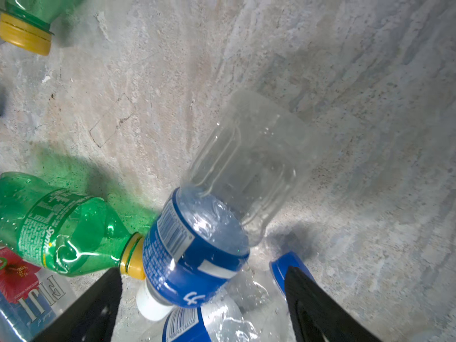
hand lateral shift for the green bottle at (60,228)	Left 102 mm.
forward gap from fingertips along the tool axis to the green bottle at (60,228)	46 mm.
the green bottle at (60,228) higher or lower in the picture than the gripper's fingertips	Higher.
